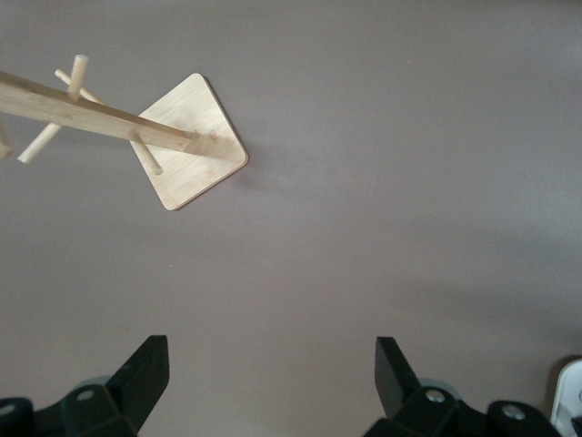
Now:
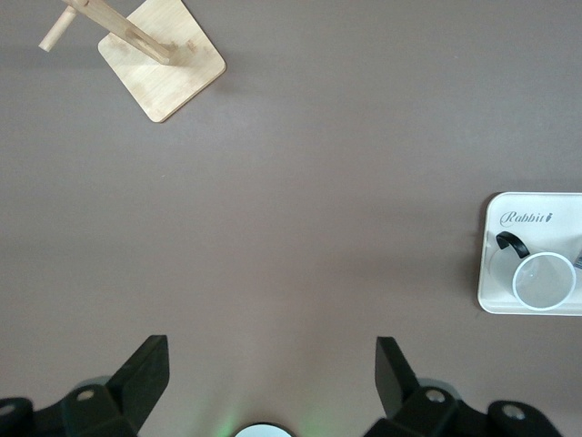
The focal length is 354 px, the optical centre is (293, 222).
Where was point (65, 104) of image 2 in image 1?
[89, 181]
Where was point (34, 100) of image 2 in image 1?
[64, 175]
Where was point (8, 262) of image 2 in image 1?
[19, 328]
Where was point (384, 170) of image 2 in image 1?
[420, 298]
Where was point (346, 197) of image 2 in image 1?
[369, 322]
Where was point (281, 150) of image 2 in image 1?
[298, 257]
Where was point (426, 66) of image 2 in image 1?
[485, 178]
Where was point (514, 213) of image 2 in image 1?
out of view
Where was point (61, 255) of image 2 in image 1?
[65, 330]
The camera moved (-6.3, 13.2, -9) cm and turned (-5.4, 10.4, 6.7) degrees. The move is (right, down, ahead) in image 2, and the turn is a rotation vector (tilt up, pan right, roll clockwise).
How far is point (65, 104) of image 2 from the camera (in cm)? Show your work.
In image 1: (89, 181)
Lens distortion: small
Without the rotation = (89, 181) rotated by (5.4, -10.4, -6.7) degrees = (-18, 171)
Shift in x = -18 - 65 = -83 px
Pixels from centre = -18 - 293 = -311 px
Depth = (focal length * move right - pixels from centre * move ahead) / shift = (354 * (-6.3) - (-311) * (-9)) / (-83) = (-2230.2 - 2799) / (-83) = -5029.2 / (-83) = 60.6 cm
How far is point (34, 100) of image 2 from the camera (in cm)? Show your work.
In image 1: (64, 175)
Lens distortion: small
Without the rotation = (64, 175) rotated by (5.4, -10.4, -6.7) degrees = (-52, 167)
Shift in x = -52 - 34 = -86 px
Pixels from centre = -52 - 293 = -345 px
Depth = (focal length * move right - pixels from centre * move ahead) / shift = (354 * (-6.3) - (-345) * (-9)) / (-86) = (-2230.2 - 3105) / (-86) = -5335.2 / (-86) = 62.0 cm
